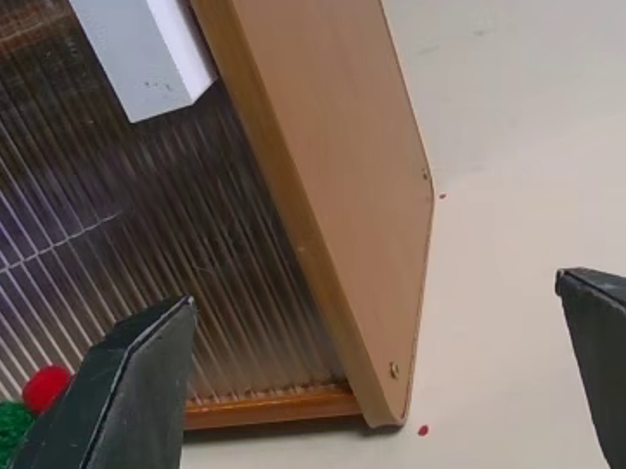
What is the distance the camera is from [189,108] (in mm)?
180

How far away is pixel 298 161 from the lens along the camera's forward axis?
18.2 centimetres

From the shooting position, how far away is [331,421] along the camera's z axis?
0.762 feet

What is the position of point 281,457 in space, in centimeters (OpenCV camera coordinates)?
(-1.0, 7.5, 22.5)

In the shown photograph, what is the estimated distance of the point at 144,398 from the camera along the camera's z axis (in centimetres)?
8.1

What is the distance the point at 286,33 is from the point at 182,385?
12.2 cm

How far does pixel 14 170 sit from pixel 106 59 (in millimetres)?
56

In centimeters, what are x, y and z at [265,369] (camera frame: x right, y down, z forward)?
(-1.6, 4.6, 23.0)

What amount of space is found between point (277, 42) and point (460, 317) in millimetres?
128

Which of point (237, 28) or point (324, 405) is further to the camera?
point (324, 405)

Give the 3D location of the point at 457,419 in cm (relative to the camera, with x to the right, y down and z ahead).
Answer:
(4.6, 5.8, 21.2)

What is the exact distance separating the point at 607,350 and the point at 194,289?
0.483 feet

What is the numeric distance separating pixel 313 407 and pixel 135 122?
0.366 feet

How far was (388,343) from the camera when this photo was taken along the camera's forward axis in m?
0.228

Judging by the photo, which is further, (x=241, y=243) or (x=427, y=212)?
(x=427, y=212)

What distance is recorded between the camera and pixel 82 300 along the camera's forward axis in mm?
224

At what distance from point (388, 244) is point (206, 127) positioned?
0.095 m

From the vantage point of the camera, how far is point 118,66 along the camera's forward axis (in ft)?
0.549

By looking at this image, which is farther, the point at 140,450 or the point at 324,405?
the point at 324,405

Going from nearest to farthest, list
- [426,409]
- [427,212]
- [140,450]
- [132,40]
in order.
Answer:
[140,450], [132,40], [426,409], [427,212]

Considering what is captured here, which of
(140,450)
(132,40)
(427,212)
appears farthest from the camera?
(427,212)

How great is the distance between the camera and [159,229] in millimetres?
204

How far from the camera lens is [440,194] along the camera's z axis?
33.9 cm
